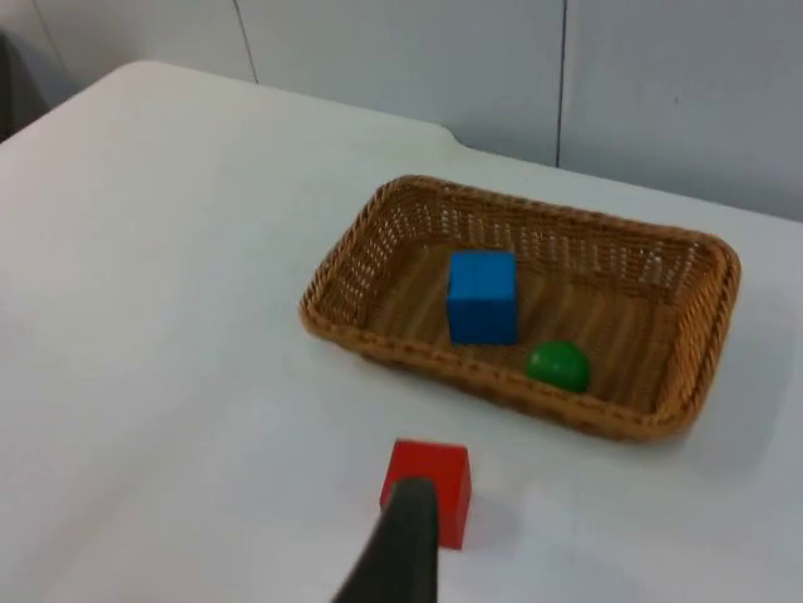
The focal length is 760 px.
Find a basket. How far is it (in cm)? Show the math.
Location: (643, 294)
Endpoints: (325, 257), (721, 351)
Apparent size = sqrt((721 - 325)^2 + (351 - 257)^2) = 407 px
Physical size: about 30.1 cm
Depth = focal length * physical size / apparent size = 760 * 30.1 / 407 = 56.2 cm
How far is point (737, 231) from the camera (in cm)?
67.5
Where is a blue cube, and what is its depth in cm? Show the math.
Location: (481, 289)
Endpoints: (481, 251), (481, 343)
Apparent size = 343 - 251 = 92 px
Physical size: about 7.0 cm
Depth = focal length * physical size / apparent size = 760 * 7.0 / 92 = 57.8 cm
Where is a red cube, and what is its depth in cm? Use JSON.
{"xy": [442, 464], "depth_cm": 47.1}
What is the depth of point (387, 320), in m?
0.624
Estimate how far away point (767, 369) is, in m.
0.565
